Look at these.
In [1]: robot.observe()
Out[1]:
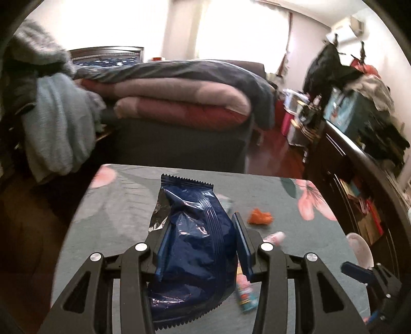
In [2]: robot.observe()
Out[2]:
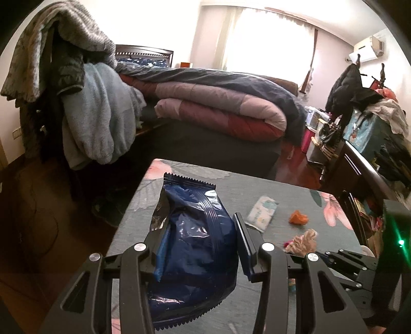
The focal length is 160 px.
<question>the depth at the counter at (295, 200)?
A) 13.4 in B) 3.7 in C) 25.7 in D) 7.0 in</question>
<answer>A</answer>
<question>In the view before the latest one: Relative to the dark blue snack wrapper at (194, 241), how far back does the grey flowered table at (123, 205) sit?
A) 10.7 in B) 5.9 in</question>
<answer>B</answer>
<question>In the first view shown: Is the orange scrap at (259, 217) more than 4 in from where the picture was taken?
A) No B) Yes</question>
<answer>B</answer>
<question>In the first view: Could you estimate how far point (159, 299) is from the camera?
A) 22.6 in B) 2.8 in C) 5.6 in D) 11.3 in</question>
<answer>B</answer>
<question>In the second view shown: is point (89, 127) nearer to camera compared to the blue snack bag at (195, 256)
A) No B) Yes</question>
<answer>A</answer>
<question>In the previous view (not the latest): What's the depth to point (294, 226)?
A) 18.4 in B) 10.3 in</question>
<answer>B</answer>
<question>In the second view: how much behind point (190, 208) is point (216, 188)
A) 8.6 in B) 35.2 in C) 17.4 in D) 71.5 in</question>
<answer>A</answer>
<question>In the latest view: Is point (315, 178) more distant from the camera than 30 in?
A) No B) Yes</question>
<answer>B</answer>
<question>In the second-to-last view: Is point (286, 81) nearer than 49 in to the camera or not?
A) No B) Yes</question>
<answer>A</answer>
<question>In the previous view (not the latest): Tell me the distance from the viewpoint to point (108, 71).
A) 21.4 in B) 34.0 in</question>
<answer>A</answer>
